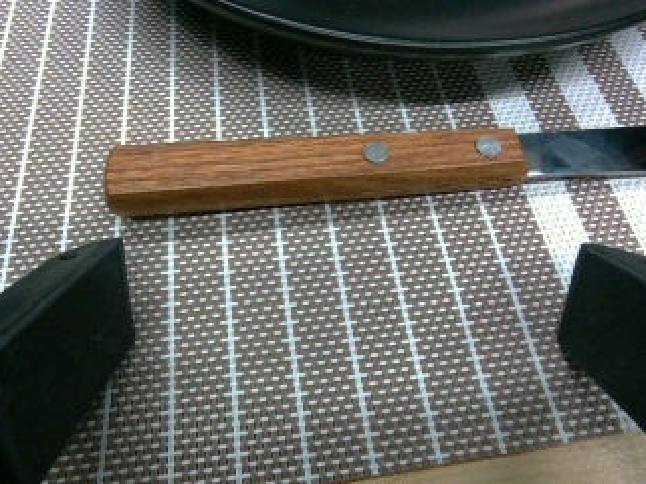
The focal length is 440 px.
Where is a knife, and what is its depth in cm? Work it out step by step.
Pixel: (172, 178)
Opposite edges: (417, 133), (420, 193)
Size in pixels = sqrt((420 - 417)^2 + (193 - 133)^2) = 60 px
Physical size: about 1.4 cm
Distance from the camera = focal length * physical size / size in pixels = 440 * 1.4 / 60 = 10.3 cm
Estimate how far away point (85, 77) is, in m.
0.129
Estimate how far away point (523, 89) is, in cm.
12.6
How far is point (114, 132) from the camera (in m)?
0.120
